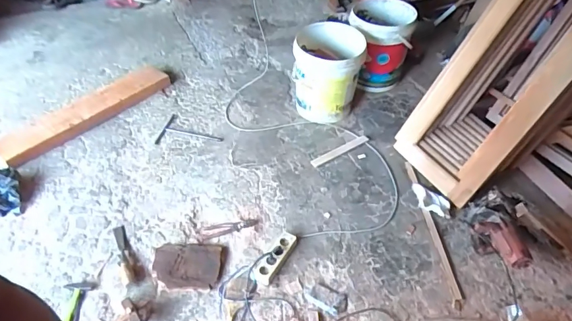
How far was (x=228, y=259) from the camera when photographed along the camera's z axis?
1.516m

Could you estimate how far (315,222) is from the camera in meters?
1.637

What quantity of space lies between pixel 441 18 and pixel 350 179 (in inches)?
50.05

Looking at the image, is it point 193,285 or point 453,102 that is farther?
point 453,102

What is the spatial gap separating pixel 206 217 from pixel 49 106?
1003 mm

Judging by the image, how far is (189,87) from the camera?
2171 millimetres

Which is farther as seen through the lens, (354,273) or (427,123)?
(427,123)

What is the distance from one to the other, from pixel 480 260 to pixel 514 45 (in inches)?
35.37

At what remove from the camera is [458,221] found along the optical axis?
1.606 meters

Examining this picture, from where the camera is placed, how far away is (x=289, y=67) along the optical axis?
240.2cm

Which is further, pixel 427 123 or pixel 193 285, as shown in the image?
pixel 427 123

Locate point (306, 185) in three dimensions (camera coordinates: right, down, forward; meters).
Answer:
(0.085, 0.101, 1.768)

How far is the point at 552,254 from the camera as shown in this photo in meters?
1.495

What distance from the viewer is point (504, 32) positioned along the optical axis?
1.677m

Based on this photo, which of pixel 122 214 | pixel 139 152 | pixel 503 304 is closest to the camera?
pixel 503 304

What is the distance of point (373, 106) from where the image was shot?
212.0 centimetres

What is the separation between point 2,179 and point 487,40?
1.924 meters

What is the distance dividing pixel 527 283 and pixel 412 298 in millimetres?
425

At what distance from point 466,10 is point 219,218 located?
1.881 m

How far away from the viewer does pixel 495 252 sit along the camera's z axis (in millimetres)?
1496

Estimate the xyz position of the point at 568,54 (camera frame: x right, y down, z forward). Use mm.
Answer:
(931, -351, 1431)

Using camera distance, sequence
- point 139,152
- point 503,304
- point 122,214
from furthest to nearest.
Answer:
point 139,152 > point 122,214 > point 503,304

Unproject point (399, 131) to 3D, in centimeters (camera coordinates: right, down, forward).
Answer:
(50.7, -12.8, 193.5)
